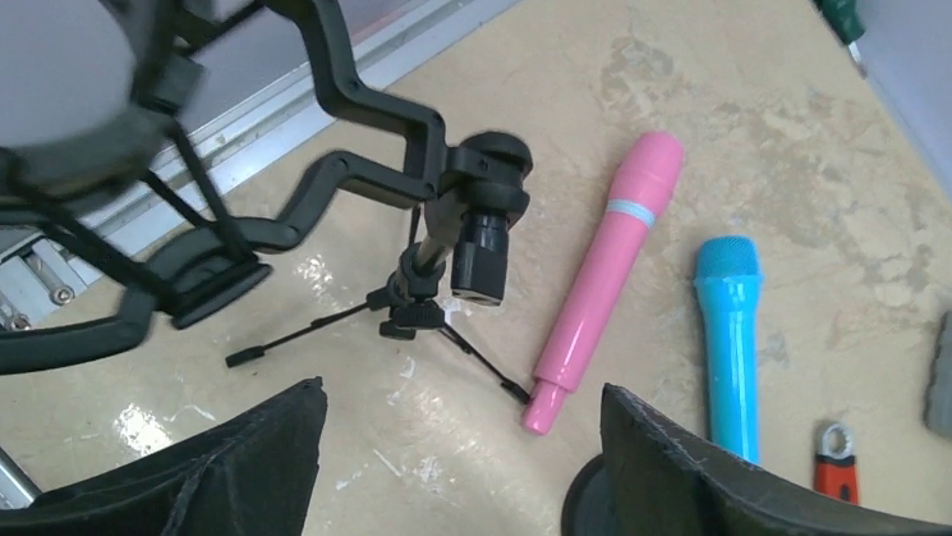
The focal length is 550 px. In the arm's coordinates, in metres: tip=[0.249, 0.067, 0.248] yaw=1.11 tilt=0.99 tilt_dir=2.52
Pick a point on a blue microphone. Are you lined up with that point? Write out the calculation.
Blue microphone: at (726, 261)
Going straight down, the gripper lands at: (396, 384)
Offset right in the picture ≈ 0.234 m
Offset up in the picture ≈ 0.089 m
Picture right, in the arm's axes = (cos(yaw), sin(yaw)) = (cos(1.11), sin(1.11)) = (0.445, 0.896)
Picture up, in the arm's axes = (-sin(yaw), cos(yaw)) = (-0.896, 0.445)
Move = offset right × picture right + offset up × picture up = 0.234 × (0.445, 0.896) + 0.089 × (-0.896, 0.445) = (0.024, 0.249) m
Goal = tip + move = (0.249, 0.067) + (0.024, 0.249) = (0.273, 0.316) m
Length of the move = √(0.024² + 0.249²) = 0.250 m
Lined up (within 0.02 m)? 0.250 ≥ 0.02, so no
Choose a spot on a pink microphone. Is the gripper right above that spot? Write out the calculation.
Pink microphone: at (644, 182)
Going straight down, the gripper lands at: (396, 384)
Offset right in the picture ≈ 0.168 m
Offset up in the picture ≈ 0.144 m
Picture right, in the arm's axes = (cos(yaw), sin(yaw)) = (cos(1.11), sin(1.11)) = (0.445, 0.896)
Picture up, in the arm's axes = (-sin(yaw), cos(yaw)) = (-0.896, 0.445)
Move = offset right × picture right + offset up × picture up = 0.168 × (0.445, 0.896) + 0.144 × (-0.896, 0.445) = (-0.054, 0.215) m
Goal = tip + move = (0.249, 0.067) + (-0.054, 0.215) = (0.195, 0.282) m
Length of the move = √((-0.054)² + 0.215²) = 0.222 m
Lined up (within 0.02 m)? 0.222 ≥ 0.02, so no
